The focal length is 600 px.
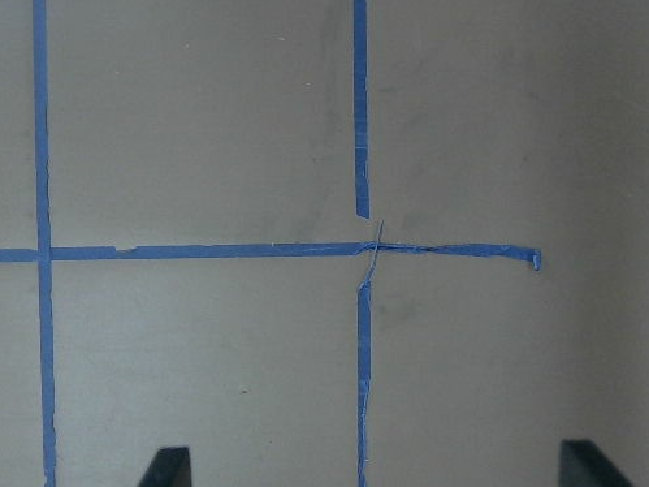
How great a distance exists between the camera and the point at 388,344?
46.5cm

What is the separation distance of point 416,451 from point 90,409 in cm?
25.5

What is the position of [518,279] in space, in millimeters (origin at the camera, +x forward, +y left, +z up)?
(462, -148, -27)

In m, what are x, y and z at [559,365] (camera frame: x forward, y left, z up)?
(0.465, -0.181, -0.094)

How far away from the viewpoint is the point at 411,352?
46.6cm

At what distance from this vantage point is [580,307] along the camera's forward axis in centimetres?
46.3

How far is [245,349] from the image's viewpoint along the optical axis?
0.466 meters

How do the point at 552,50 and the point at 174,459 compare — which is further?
the point at 552,50

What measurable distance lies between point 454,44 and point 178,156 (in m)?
0.225

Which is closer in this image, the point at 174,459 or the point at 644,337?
the point at 174,459

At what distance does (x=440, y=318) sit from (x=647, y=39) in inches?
10.30

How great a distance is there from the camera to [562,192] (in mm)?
459

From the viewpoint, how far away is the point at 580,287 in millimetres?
462

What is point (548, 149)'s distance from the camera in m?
0.457

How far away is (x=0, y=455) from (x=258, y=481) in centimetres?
20.2

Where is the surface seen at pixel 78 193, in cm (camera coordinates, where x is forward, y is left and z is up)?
(46.1, 18.8, 3.8)

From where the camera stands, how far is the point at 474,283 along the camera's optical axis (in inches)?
18.22

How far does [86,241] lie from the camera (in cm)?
46.3

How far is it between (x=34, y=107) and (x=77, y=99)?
0.033 m

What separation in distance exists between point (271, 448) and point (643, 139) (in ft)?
1.213
